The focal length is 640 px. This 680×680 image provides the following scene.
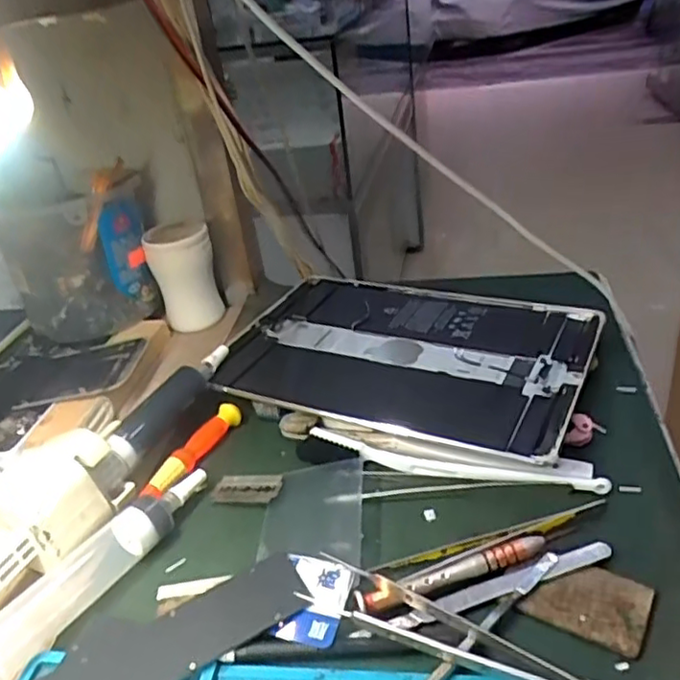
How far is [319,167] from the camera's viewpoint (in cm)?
113.2

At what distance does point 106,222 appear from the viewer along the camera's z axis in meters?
0.483

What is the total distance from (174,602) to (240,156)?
0.301m

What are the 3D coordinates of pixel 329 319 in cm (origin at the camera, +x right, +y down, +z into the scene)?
(-0.8, -1.6, 49.2)

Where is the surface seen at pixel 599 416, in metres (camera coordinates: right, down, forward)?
(0.156, 0.046, 0.382)

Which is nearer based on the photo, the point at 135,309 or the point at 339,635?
the point at 339,635

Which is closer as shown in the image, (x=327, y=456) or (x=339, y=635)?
(x=339, y=635)

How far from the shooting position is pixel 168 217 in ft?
1.910

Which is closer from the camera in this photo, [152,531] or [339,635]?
[339,635]

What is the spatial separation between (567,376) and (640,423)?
49 millimetres

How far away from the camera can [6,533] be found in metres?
0.323

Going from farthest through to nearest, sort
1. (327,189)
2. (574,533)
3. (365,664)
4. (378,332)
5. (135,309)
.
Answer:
(327,189), (135,309), (378,332), (574,533), (365,664)

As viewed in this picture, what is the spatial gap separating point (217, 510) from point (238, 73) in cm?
100.0

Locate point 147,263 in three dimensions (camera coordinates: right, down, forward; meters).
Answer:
(-0.159, -0.063, 0.523)

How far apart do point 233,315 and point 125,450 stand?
0.221 metres

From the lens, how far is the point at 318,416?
0.392 metres

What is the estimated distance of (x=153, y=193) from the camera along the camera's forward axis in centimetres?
56.9

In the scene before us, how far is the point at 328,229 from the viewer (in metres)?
1.143

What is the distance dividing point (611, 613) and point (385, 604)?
0.096m

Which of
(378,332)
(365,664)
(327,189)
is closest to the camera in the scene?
(365,664)

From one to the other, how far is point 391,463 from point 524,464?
7.4 centimetres

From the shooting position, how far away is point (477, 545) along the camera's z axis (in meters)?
0.308

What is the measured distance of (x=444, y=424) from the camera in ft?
1.368
